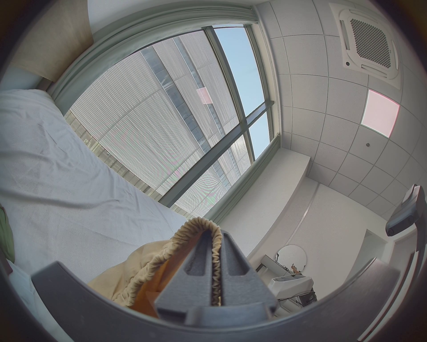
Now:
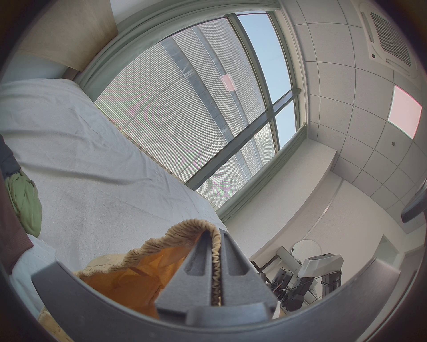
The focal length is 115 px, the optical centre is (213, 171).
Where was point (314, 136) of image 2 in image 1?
[288, 145]
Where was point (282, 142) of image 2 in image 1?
[256, 153]
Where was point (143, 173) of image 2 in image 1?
[109, 193]
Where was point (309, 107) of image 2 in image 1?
[282, 118]
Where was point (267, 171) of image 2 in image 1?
[243, 182]
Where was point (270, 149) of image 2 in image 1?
[247, 159]
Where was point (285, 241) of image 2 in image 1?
[268, 249]
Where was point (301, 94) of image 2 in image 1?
[274, 105]
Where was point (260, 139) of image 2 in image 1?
[238, 150]
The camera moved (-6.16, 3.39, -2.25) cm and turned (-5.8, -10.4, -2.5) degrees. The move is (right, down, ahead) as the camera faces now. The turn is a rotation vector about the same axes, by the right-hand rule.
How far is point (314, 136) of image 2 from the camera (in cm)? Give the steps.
Same point in image 1: (288, 145)
Lens distortion: too large to triangulate
Depth by eye ≈ 198.2 cm
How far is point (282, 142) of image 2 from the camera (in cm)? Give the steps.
Same point in image 1: (256, 153)
Lens distortion: too large to triangulate
Depth by eye ≈ 209.9 cm
